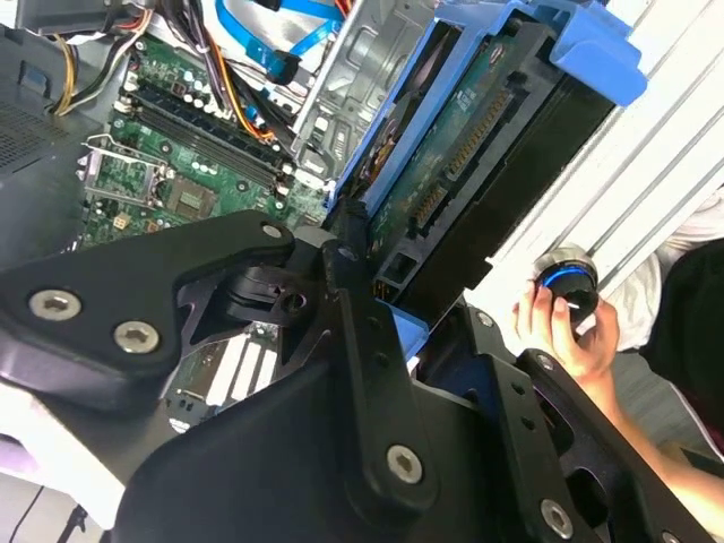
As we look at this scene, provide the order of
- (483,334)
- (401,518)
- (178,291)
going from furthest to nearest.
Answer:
(483,334) → (178,291) → (401,518)

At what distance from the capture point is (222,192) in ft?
1.40

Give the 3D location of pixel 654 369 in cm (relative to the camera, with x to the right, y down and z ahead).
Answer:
(55.1, 18.7, 83.1)

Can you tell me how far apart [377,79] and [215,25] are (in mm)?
136

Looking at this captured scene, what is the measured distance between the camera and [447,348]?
12.5 centimetres

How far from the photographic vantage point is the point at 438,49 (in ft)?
0.50

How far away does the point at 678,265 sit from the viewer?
73.0 cm

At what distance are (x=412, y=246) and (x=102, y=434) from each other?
77 millimetres

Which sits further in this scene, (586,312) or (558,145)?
(586,312)

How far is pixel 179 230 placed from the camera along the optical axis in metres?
0.09

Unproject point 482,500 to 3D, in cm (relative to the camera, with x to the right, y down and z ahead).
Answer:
(2.0, 3.7, 7.2)

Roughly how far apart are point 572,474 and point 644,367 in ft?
6.43

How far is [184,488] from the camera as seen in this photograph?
0.179ft

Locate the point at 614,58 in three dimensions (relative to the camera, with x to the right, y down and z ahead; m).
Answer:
(0.049, -0.041, 0.086)

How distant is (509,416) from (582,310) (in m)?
0.42

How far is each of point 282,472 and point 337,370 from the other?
0.02m

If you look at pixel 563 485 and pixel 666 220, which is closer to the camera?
pixel 563 485

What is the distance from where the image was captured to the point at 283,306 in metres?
0.11

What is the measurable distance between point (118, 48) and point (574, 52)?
15.08 inches

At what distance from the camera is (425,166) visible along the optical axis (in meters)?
0.12

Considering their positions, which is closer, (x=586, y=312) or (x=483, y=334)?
(x=483, y=334)

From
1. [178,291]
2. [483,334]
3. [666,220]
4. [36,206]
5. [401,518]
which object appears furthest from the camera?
[666,220]

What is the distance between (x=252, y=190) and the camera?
0.42 meters
